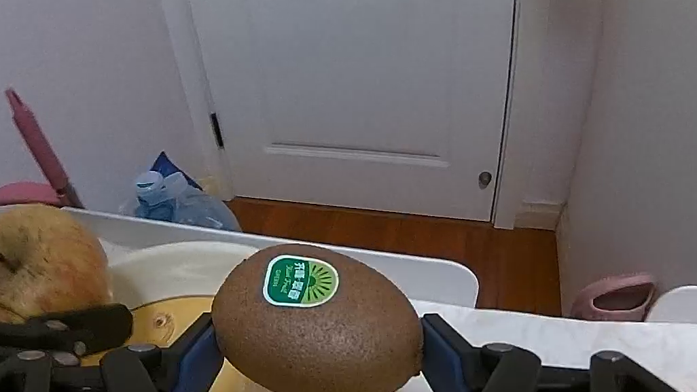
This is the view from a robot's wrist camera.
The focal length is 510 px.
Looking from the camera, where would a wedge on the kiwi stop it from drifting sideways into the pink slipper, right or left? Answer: right
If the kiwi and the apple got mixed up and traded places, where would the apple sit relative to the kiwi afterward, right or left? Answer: right
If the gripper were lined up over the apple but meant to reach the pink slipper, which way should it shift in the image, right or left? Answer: right
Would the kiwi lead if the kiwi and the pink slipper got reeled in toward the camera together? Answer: yes
